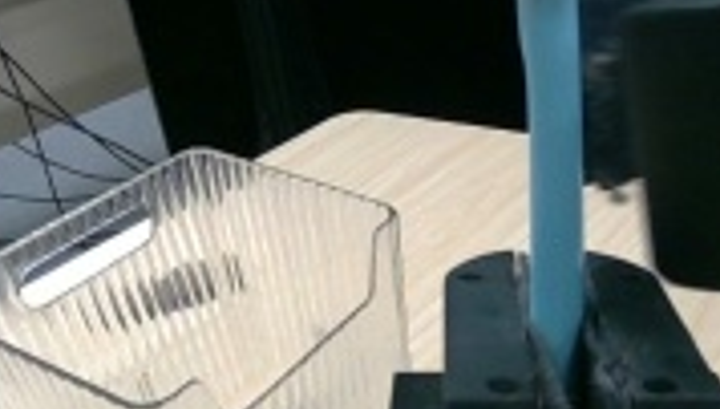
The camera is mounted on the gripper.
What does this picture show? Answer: A black gripper holds a long blue strip-like object beside a clear ribbed plastic bin, with a light wood-grain surface behind them.
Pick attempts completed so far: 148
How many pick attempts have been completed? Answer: 148 pick attempts
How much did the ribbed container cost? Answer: Can't tell from the photo.
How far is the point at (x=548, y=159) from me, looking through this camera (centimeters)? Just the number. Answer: 8.2
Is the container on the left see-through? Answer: Yes, it's clear.
